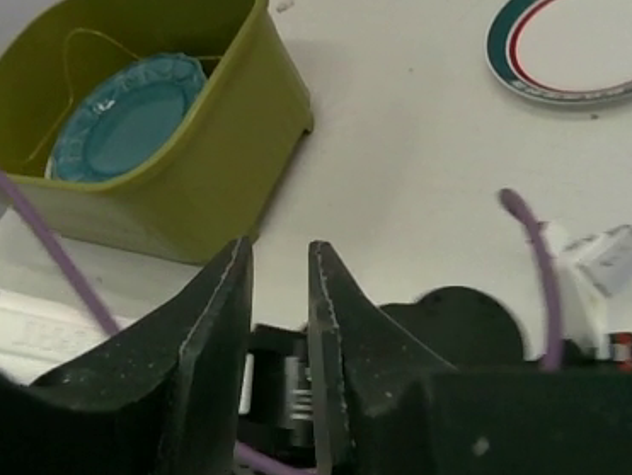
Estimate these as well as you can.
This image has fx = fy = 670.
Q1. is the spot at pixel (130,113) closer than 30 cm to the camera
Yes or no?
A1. No.

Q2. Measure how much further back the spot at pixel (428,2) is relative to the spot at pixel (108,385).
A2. The additional distance from the camera to the spot at pixel (428,2), beyond the spot at pixel (108,385), is 69.3 cm.

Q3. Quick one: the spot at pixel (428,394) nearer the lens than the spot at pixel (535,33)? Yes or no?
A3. Yes.

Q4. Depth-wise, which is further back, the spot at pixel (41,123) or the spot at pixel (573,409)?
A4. In terms of distance to the camera, between the spot at pixel (41,123) and the spot at pixel (573,409) the larger belongs to the spot at pixel (41,123).

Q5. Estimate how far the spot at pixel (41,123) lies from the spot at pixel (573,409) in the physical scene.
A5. The segment joining the spot at pixel (573,409) and the spot at pixel (41,123) has a length of 88.3 cm.

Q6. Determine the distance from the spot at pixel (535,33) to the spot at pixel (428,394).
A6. distance from the spot at pixel (535,33) to the spot at pixel (428,394) is roughly 69.0 cm

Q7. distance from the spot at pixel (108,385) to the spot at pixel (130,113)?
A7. The 3D distance between the spot at pixel (108,385) and the spot at pixel (130,113) comes to 75.3 cm.

